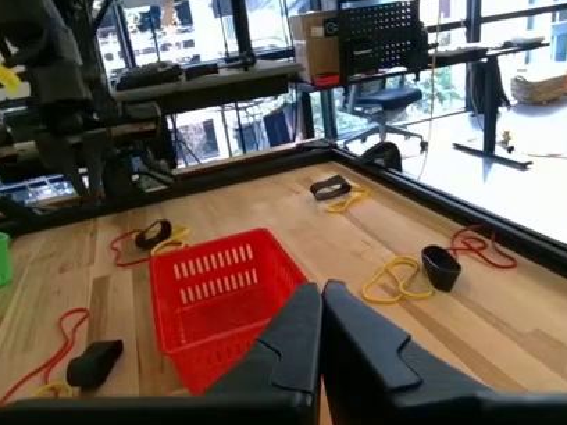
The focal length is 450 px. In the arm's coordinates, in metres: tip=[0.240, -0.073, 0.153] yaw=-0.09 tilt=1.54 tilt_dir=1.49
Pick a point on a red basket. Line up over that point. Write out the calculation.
Red basket: at (217, 296)
Going straight down, the gripper lands: below the picture
Gap right in the picture ≈ -0.096 m
Gap up in the picture ≈ 0.282 m
Picture right, in the arm's axes = (cos(yaw), sin(yaw)) = (cos(-0.09), sin(-0.09)) = (0.996, -0.090)
Picture up, in the arm's axes = (-sin(yaw), cos(yaw)) = (0.090, 0.996)
Move = gap right * picture right + gap up * picture up = -0.096 * (0.996, -0.090) + 0.282 * (0.090, 0.996) = (-0.070, 0.290) m
Goal = tip + move = (0.240, -0.073) + (-0.070, 0.290) = (0.170, 0.217) m
Length of the move = sqrt((-0.070)^2 + 0.290^2) = 0.298 m
Lined up before moving (within 0.02 m)? 0.298 >= 0.02, so no
